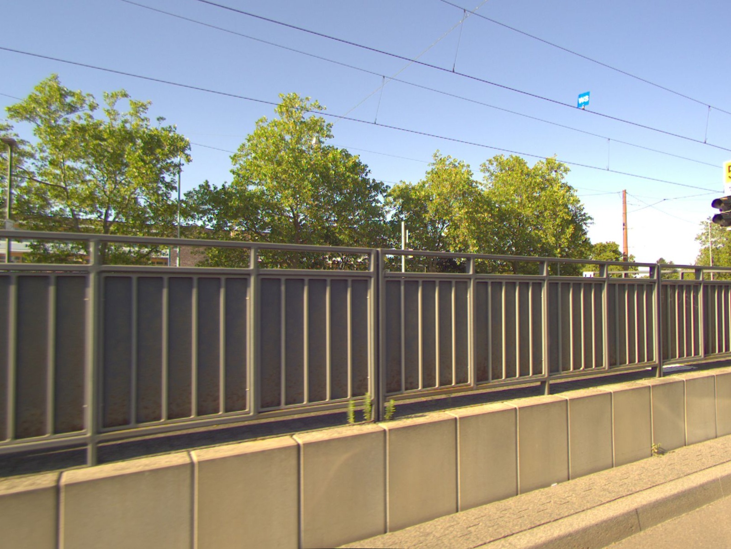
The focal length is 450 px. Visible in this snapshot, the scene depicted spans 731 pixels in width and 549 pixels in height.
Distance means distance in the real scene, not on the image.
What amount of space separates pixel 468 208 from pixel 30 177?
94.1ft

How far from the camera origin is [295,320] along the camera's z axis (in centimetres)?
238

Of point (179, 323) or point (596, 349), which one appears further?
point (596, 349)

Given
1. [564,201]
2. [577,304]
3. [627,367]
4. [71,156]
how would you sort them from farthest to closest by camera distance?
1. [564,201]
2. [71,156]
3. [627,367]
4. [577,304]

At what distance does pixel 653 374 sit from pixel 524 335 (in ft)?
5.15

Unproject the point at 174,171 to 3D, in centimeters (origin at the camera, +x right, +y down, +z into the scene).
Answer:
(-1043, -542, 2442)

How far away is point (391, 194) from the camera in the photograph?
37.3 meters

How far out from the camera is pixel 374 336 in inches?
103

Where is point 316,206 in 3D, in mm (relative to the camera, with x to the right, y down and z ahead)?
(-3232, -4316, 29630)

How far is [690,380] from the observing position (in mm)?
4007

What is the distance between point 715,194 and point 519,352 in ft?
25.1

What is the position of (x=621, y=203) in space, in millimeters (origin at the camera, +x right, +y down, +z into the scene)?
(26149, -6967, 46493)

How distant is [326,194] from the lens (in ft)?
116

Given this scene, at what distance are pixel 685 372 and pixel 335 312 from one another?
3390 millimetres

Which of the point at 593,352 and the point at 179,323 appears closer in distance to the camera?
the point at 179,323

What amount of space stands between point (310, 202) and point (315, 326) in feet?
88.1

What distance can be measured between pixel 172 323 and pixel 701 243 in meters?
78.2

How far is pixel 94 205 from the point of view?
26.3 m

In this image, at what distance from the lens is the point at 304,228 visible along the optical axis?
96.5ft

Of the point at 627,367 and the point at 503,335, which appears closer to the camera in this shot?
the point at 503,335

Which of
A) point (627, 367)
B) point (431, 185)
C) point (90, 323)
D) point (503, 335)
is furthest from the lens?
point (431, 185)

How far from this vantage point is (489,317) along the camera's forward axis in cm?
304

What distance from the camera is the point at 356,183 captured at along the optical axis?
99.9ft
